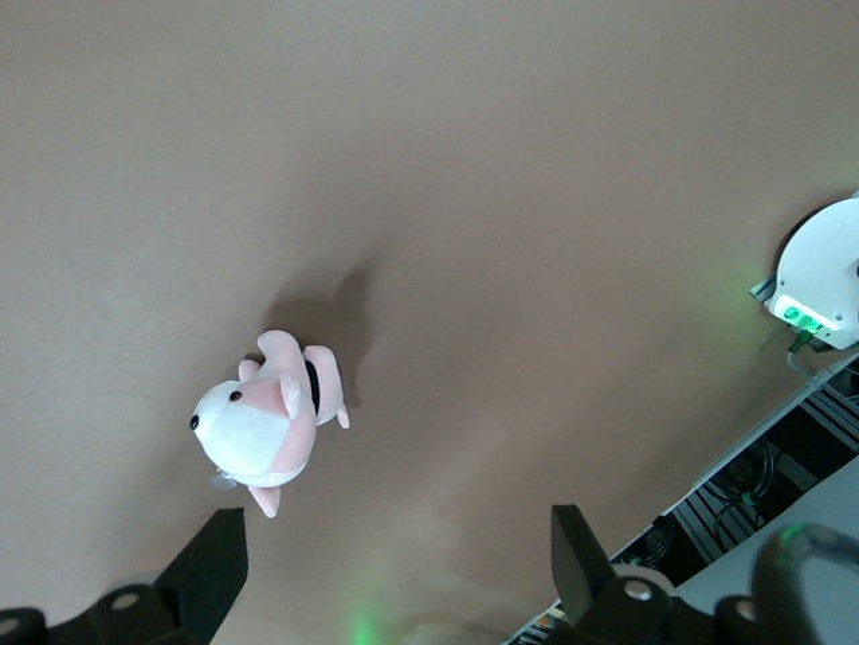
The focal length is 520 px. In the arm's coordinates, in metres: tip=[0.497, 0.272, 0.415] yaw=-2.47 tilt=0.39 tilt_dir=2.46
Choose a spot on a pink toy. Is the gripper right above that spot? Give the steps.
Pink toy: at (255, 422)
Spot straight below the gripper: (379, 189)
Error right in the image ≈ -0.121 m
Error up in the image ≈ -0.165 m
Image right, in the arm's axes = (cos(yaw), sin(yaw)) = (cos(-2.47), sin(-2.47)) = (-0.783, -0.622)
Image up, in the arm's axes = (-sin(yaw), cos(yaw)) = (0.622, -0.783)
Move = error right * image right + error up * image up = -0.121 * (-0.783, -0.622) + (-0.165) * (0.622, -0.783) = (-0.008, 0.204) m
New position = tip + move = (0.497, 0.272) + (-0.008, 0.204) = (0.489, 0.476) m
Distance to move = sqrt((-0.008)^2 + 0.204^2) = 0.204 m
Lined up (within 0.02 m)? 0.204 >= 0.02, so no
